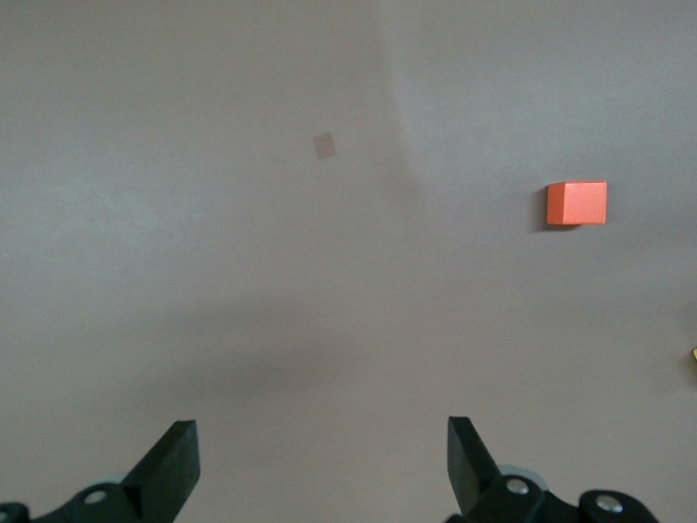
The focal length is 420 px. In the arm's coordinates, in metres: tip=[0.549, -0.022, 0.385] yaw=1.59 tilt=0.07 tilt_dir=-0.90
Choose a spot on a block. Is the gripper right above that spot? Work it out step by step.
Block: at (574, 202)
Going straight down, the gripper lands at: (361, 274)
Offset right in the picture ≈ 0.249 m
Offset up in the picture ≈ 0.088 m
Picture right, in the arm's axes = (cos(yaw), sin(yaw)) = (cos(1.59), sin(1.59)) = (-0.019, 1.000)
Picture up, in the arm's axes = (-sin(yaw), cos(yaw)) = (-1.000, -0.019)
Move = offset right · picture right + offset up · picture up = 0.249 · (-0.019, 1.000) + 0.088 · (-1.000, -0.019) = (-0.093, 0.247) m
Goal = tip + move = (0.549, -0.022) + (-0.093, 0.247) = (0.456, 0.225) m
Length of the move = √((-0.093)² + 0.247²) = 0.264 m
Lined up (within 0.02 m)? 0.264 ≥ 0.02, so no
